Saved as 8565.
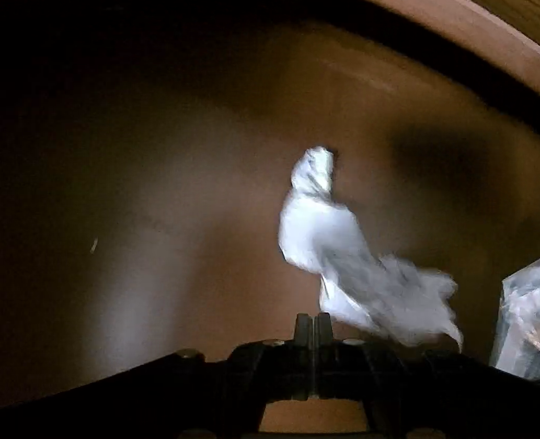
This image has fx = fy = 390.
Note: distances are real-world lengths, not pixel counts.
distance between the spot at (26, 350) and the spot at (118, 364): 6.6 cm
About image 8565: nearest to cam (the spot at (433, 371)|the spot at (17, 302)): the spot at (433, 371)
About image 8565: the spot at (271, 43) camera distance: 23.7 cm
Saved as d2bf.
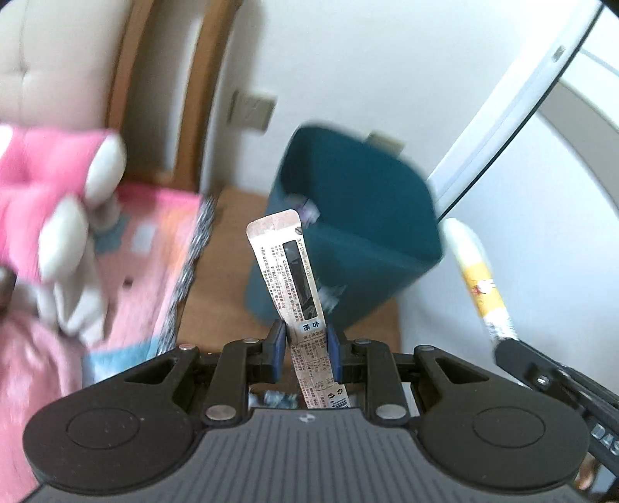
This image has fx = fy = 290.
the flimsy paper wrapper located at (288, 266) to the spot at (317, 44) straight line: 43.9 cm
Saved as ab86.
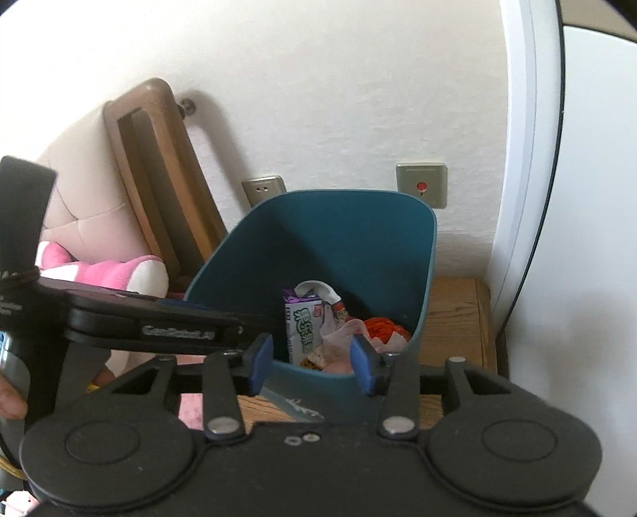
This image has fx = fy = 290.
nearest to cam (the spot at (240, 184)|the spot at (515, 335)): the spot at (515, 335)
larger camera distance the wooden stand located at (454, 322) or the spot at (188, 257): the spot at (188, 257)
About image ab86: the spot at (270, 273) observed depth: 38.2 cm
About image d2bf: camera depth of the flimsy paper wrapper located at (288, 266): 13.3 cm
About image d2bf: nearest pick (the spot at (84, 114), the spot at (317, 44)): the spot at (84, 114)
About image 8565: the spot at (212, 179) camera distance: 23.2 cm
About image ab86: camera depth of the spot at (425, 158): 41.2 cm
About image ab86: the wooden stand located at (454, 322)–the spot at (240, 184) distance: 45.9 cm
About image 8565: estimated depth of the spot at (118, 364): 22.1 cm
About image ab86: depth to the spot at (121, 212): 45.7 cm
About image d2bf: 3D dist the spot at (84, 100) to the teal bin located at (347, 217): 46.4 cm
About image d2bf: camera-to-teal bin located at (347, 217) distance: 47.9 cm
